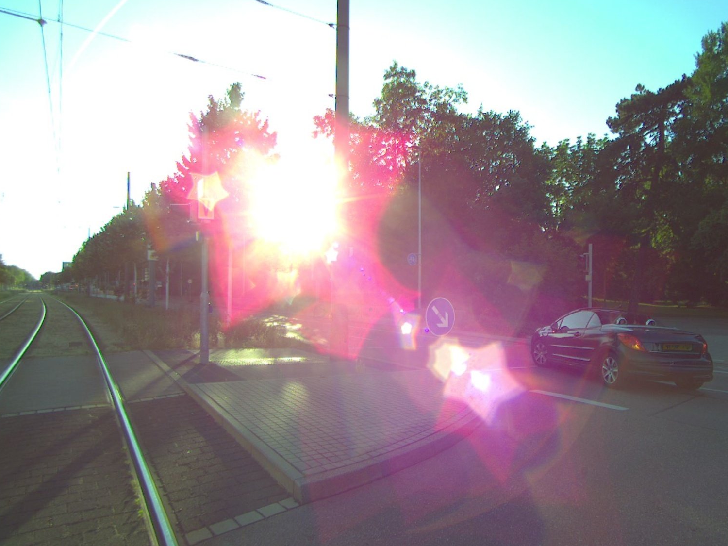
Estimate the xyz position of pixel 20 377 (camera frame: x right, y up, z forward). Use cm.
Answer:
(-550, -161, 780)

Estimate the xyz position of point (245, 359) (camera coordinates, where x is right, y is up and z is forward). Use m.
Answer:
(-2.41, -1.71, 9.80)

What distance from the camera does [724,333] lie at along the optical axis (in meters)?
18.8

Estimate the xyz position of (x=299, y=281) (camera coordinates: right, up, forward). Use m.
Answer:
(-5.79, -0.78, 43.32)

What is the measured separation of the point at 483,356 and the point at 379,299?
17.8 m

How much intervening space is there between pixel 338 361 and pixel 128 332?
688 cm

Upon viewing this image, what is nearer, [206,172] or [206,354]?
[206,354]

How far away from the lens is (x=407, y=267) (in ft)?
89.5

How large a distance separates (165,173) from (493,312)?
17.4m

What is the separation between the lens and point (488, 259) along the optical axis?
72.3 ft

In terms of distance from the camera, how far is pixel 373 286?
97.6 ft

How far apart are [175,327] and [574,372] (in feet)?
37.7

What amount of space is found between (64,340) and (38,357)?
364 centimetres

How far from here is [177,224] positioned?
77.9ft

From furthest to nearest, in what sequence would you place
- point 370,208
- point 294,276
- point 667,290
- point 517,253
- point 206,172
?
point 667,290, point 294,276, point 370,208, point 517,253, point 206,172

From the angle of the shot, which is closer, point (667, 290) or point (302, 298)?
point (302, 298)

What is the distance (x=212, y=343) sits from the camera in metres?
12.8

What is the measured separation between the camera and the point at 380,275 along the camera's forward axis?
30.7 meters

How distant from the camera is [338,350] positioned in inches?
425

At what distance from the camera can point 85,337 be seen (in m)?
13.9

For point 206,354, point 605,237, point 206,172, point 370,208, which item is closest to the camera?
point 206,354

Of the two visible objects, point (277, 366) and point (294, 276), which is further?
point (294, 276)

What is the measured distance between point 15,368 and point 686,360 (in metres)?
11.4
